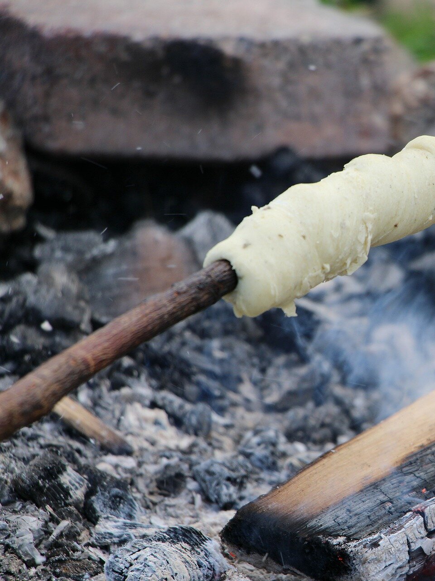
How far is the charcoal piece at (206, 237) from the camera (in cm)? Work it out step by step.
Edges: (197, 261), (233, 224)
Real size ≈ 2.5 cm
Size in the image = √((233 - 197)² + (261 - 224)²) = 52 px
Focal length ≈ 5310 px
Distance from the camera = focal length · real size / size in the image = 5310 · 2.5 / 52 = 255.3 cm
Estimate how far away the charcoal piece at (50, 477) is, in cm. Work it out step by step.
Edges: (12, 482), (87, 482)
Real size ≈ 3.4 cm
Size in the image = 87 - 12 = 75 px
Distance from the camera = focal length · real size / size in the image = 5310 · 3.4 / 75 = 240.7 cm
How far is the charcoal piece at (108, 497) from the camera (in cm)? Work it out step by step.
Edges: (83, 509), (141, 509)
Real size ≈ 2.7 cm
Size in the image = 141 - 83 = 58 px
Distance from the camera = focal length · real size / size in the image = 5310 · 2.7 / 58 = 247.2 cm
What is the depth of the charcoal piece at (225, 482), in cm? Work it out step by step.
Edges: (193, 469), (250, 469)
Real size ≈ 2.7 cm
Size in the image = 250 - 193 = 57 px
Distance from the camera = focal length · real size / size in the image = 5310 · 2.7 / 57 = 251.5 cm
